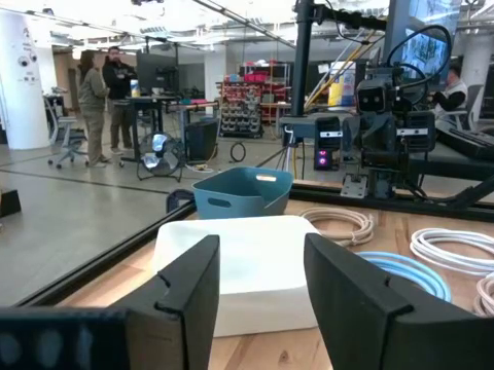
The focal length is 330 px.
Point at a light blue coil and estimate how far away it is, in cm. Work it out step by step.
Location: (410, 270)
Edges: (374, 252), (450, 291)
Size in the image = sqrt((450 - 374)^2 + (291 - 252)^2) = 85 px
True size: about 10.3 cm
Distance from the camera = focal length * true size / size in the image = 330 * 10.3 / 85 = 40.0 cm
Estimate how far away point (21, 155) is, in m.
5.453
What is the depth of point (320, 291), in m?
0.089
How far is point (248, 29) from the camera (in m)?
5.541
